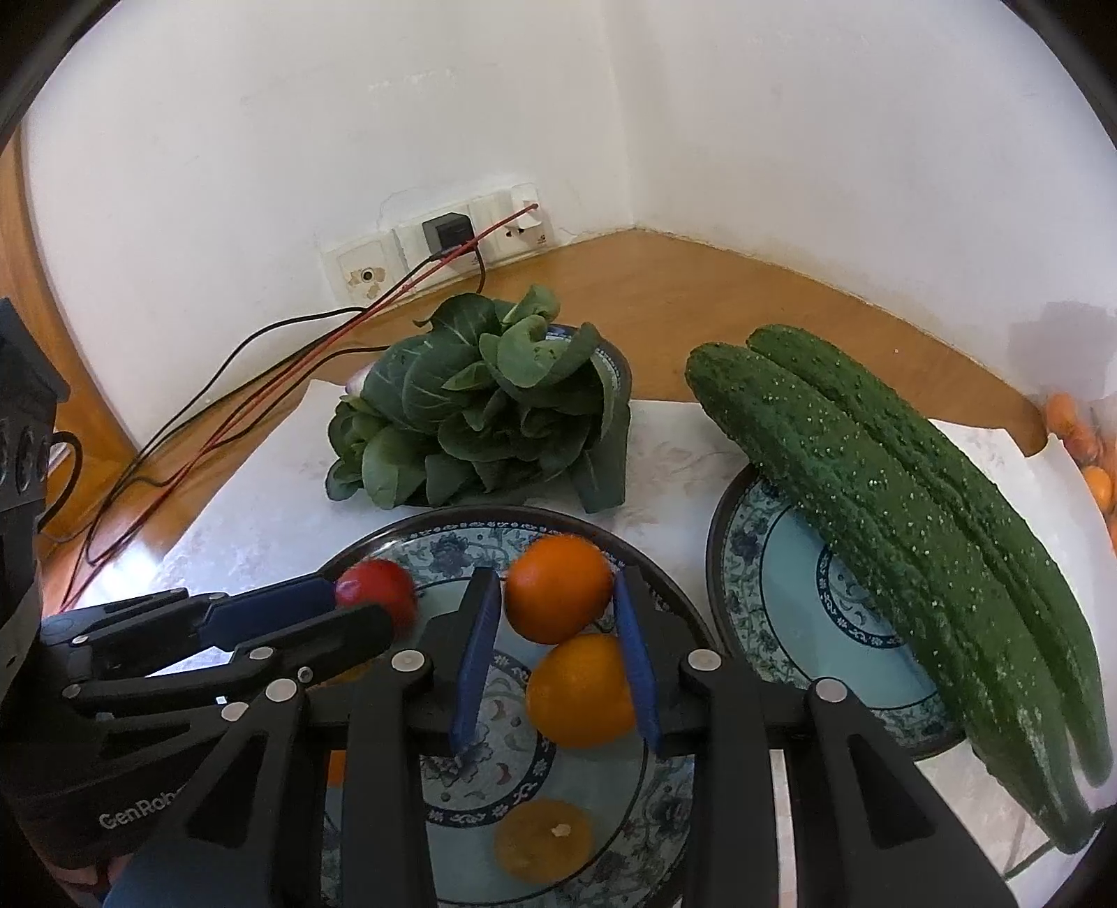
### A vertical partition drawn in the image halfway between the orange near (560, 584) and the dark red fruit near (378, 581) splits the picture in two. Which part holds the orange near (560, 584): left or right?
right

### After swapping the orange near (560, 584) with the dark red fruit near (378, 581), is the orange near (560, 584) on the right or left side of the dark red fruit near (378, 581), as seen by the camera?
left

